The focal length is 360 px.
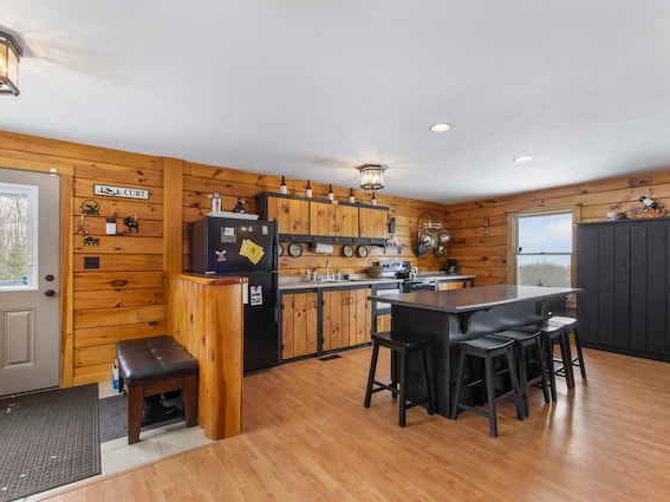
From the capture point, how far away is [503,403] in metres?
2.91

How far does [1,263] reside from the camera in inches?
124

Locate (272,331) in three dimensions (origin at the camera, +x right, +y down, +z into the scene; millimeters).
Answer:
(-656, 853, 3864)

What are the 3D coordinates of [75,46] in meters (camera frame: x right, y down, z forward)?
(-1.28, -1.01, 1.85)

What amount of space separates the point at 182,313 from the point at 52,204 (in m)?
1.50

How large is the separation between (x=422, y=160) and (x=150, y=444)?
3355mm

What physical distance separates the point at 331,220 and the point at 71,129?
2.81 metres

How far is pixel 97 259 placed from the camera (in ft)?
11.3

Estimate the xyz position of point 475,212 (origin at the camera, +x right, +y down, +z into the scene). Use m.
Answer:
(2.46, -0.68, 6.17)

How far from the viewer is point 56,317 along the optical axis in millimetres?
3287

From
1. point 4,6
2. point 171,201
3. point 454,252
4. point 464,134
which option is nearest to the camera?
point 4,6

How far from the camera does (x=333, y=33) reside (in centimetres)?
168

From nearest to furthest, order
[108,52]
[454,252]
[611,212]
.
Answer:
[108,52] < [611,212] < [454,252]

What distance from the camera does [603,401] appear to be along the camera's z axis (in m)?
2.86

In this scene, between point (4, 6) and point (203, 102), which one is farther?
point (203, 102)

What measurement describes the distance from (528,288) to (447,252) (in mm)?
2923

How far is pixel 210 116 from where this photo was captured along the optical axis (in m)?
2.71

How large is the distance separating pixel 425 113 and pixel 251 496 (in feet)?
8.53

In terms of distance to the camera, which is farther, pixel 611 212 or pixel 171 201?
pixel 611 212

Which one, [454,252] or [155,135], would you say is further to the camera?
[454,252]

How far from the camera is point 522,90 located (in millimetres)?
2188

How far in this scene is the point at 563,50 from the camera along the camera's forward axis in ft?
5.75

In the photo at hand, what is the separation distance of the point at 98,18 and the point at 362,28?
116cm
